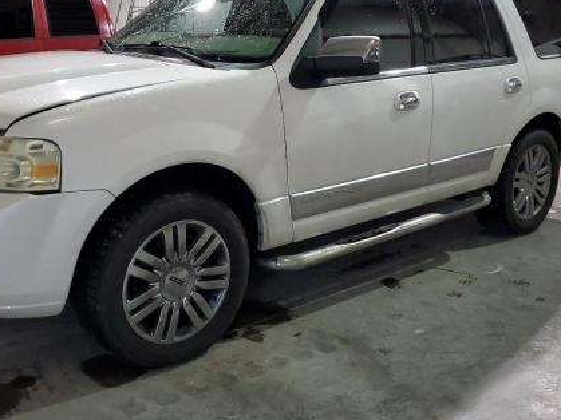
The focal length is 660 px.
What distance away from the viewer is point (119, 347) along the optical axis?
274 centimetres

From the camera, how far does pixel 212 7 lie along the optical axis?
3474 millimetres

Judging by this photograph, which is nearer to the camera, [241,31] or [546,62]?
[241,31]

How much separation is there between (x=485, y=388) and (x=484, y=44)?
2.17 m

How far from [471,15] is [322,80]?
1428 millimetres

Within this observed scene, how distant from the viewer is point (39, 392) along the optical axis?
2719 millimetres

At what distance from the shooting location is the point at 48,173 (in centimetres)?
237

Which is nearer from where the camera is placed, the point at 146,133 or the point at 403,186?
the point at 146,133

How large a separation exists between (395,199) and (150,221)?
61.0 inches

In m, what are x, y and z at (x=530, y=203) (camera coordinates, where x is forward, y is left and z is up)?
(4.82, -1.77, 0.05)

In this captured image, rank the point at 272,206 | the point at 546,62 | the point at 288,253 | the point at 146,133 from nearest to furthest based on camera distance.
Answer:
the point at 146,133 → the point at 272,206 → the point at 288,253 → the point at 546,62

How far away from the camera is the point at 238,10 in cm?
335

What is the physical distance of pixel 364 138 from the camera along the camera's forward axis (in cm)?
338

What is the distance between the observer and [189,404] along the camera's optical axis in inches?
105

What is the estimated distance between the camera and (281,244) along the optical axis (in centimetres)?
321

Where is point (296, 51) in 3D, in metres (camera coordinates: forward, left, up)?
(3.07, -0.07, 0.74)

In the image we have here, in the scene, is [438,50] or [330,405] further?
[438,50]

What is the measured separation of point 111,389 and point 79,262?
549 millimetres

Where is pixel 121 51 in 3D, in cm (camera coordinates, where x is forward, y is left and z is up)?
(348, 85, 85)

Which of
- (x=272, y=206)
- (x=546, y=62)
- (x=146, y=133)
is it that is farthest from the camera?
(x=546, y=62)

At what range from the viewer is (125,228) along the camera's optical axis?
103 inches

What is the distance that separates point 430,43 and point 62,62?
6.53 ft

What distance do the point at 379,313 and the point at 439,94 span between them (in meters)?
1.26
